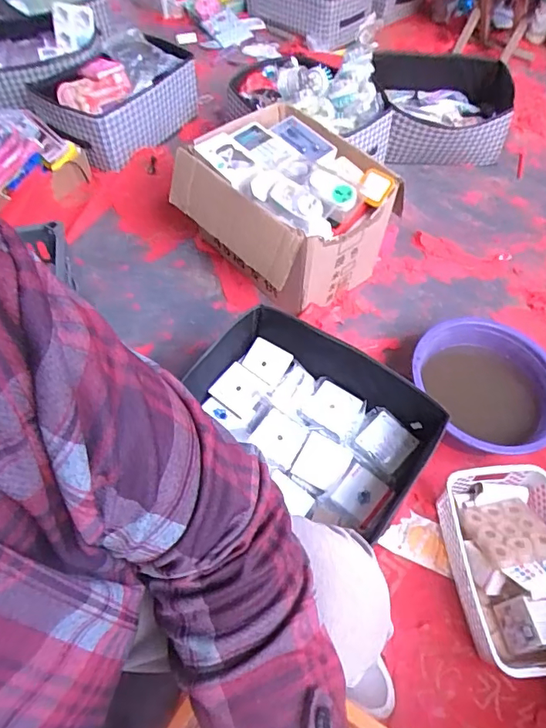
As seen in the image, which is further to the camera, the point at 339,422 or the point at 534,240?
the point at 534,240

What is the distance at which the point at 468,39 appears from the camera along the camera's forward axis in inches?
71.90

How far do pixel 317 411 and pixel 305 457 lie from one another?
0.309 ft

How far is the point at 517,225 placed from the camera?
4.484ft

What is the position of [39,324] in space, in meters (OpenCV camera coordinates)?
(-0.087, -0.015, 0.181)

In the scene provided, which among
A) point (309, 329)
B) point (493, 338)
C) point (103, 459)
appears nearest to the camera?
point (103, 459)

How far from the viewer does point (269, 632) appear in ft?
0.990

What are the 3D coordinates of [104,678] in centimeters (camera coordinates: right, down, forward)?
(-10.1, 18.8, 29.0)

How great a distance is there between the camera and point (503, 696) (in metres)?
0.731

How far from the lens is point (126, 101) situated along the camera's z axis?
1396 mm

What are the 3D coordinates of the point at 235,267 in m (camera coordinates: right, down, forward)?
(-0.095, -0.245, 1.223)

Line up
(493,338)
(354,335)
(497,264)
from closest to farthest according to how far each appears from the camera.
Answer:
1. (493,338)
2. (354,335)
3. (497,264)

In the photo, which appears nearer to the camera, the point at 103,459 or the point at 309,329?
the point at 103,459

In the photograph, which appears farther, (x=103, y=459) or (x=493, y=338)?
(x=493, y=338)

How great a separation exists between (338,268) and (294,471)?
0.455 m

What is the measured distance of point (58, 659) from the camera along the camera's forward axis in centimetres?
24.9

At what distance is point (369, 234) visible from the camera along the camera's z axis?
3.417 feet

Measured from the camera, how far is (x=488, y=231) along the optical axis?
1358mm

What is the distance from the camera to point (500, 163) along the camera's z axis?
1483mm

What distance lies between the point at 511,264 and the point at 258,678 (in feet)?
4.090

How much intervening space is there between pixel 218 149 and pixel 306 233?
0.965 ft

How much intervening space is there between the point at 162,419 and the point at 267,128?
0.998 m

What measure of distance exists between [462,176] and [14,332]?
5.292ft
